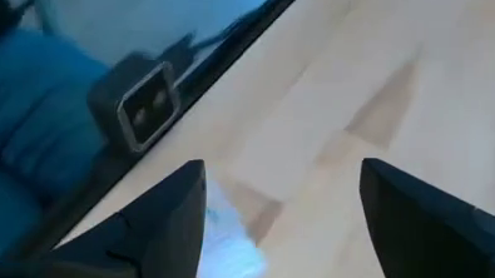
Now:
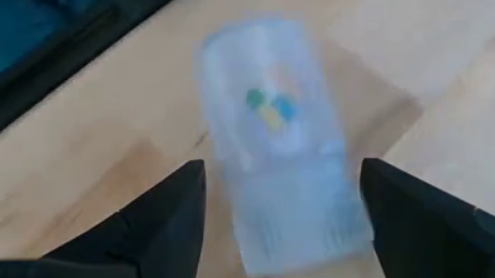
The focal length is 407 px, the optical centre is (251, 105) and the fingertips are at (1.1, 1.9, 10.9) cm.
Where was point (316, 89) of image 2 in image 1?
[226, 205]
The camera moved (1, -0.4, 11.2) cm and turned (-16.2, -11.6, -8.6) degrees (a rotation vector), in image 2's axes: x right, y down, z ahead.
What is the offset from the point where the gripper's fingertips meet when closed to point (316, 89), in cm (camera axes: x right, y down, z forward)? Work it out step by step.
In image 1: (226, 205)
Lens distortion: small, but there's too little parallax to triangulate reliably
Depth by eye ≈ 11.3 cm
Right of the camera = (x − centre x) × depth / focal length = (316 − 251) × 11.3 / 407 = 1.8 cm
Down from the camera = (y − centre y) × depth / focal length = (89 − 105) × 11.3 / 407 = -0.4 cm
From the fingertips = (right, down, depth) − fingertips = (1.8, -0.4, 11.3) − (1.1, 1.9, 10.9) = (0.7, -2.3, 0.4) cm
Would the fingertips close on that exact spot? no
